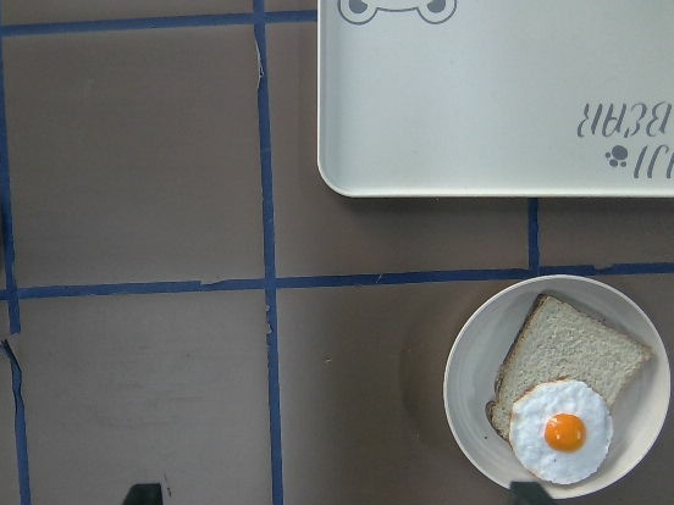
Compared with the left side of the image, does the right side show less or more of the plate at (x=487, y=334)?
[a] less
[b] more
[b]
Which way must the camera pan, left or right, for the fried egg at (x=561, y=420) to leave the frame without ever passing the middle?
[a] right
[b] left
[b]
